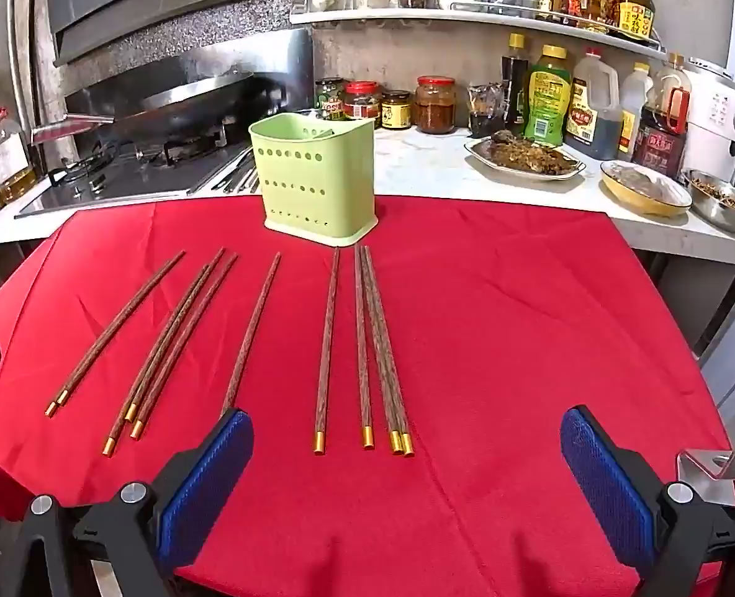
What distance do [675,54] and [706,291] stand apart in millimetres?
569

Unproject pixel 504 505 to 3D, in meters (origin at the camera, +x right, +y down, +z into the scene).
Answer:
(0.085, 0.133, 0.208)

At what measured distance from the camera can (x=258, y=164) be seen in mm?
432

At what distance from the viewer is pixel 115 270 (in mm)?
441

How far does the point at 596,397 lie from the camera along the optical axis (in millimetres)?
261

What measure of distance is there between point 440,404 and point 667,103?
0.749 m

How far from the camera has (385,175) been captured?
613mm

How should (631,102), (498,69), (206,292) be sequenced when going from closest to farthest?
(206,292) < (631,102) < (498,69)

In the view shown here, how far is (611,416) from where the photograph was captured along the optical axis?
245 mm

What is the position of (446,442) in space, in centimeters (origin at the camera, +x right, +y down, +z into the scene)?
(5.4, 10.0, 24.9)

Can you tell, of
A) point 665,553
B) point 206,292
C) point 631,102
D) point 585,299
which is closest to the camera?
point 665,553

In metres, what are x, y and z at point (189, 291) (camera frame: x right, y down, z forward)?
(-0.197, -0.008, 0.389)

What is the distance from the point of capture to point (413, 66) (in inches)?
30.66

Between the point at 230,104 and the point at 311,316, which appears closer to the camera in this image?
the point at 311,316

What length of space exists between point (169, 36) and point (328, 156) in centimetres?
86.5

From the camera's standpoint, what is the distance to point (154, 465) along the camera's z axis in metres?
0.239

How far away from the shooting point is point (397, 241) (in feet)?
1.460

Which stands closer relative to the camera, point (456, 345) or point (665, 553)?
point (665, 553)

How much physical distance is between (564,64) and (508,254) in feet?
1.962

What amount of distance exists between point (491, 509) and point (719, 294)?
0.868 metres

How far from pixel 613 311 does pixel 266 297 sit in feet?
1.166

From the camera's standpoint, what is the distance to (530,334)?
0.321 m
